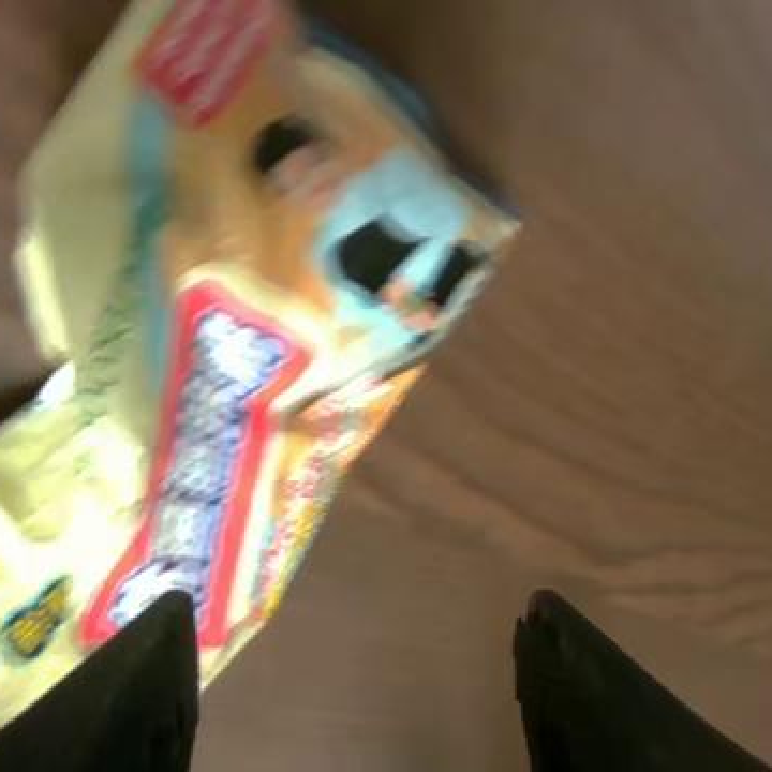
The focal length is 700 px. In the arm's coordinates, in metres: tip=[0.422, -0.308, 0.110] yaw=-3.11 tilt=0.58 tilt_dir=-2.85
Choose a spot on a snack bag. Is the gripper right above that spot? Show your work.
Snack bag: at (264, 245)
Going straight down, the gripper lands at: (165, 446)
Error right in the image ≈ 0.024 m
Error up in the image ≈ 0.044 m
Image right, in the arm's axes = (cos(yaw), sin(yaw)) = (cos(-3.11), sin(-3.11)) = (-1.000, -0.032)
Image up, in the arm's axes = (-sin(yaw), cos(yaw)) = (0.032, -1.000)
Move = error right × image right + error up × image up = 0.024 × (-1.000, -0.032) + 0.044 × (0.032, -1.000) = (-0.023, -0.045) m
Goal = tip + move = (0.422, -0.308) + (-0.023, -0.045) = (0.399, -0.353) m
Distance to move = √((-0.023)² + (-0.045)²) = 0.051 m
Lined up (within 0.02 m)? 0.051 ≥ 0.02, so no
